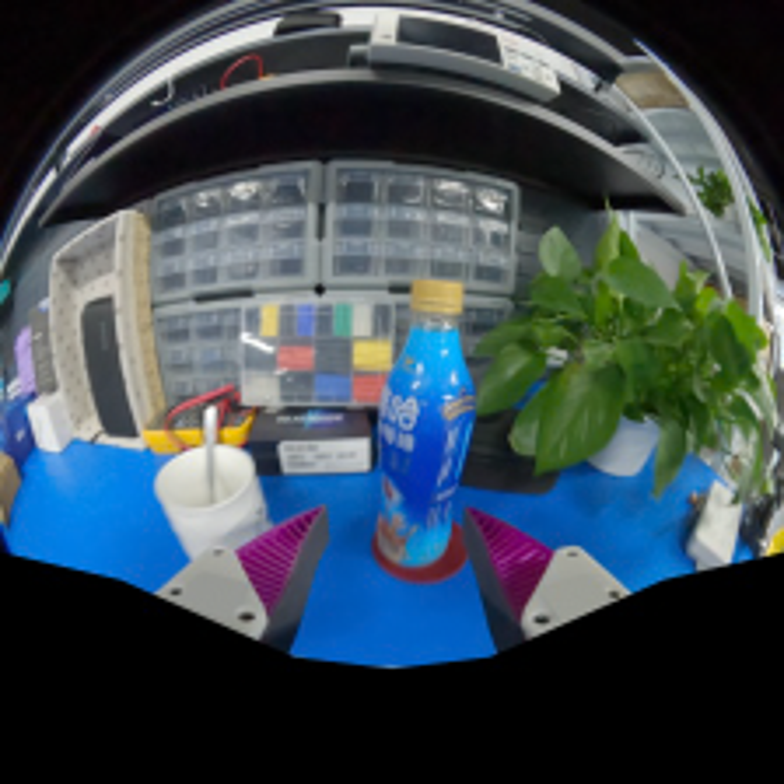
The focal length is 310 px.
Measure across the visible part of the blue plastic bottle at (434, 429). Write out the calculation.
Real size ≈ 5.6 cm
Opposite edges: (379, 428), (470, 431)
Apparent size = √((470 − 379)² + (431 − 428)²) = 91 px
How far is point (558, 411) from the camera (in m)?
0.221
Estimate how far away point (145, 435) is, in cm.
31.6
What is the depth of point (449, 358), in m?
0.171
